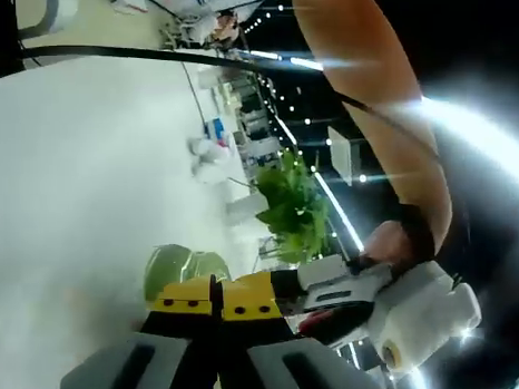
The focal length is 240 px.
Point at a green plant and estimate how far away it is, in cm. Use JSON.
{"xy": [295, 219], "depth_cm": 62.6}
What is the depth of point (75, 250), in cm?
12.8
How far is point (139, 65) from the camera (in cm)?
33.0
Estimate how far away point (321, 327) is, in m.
0.169
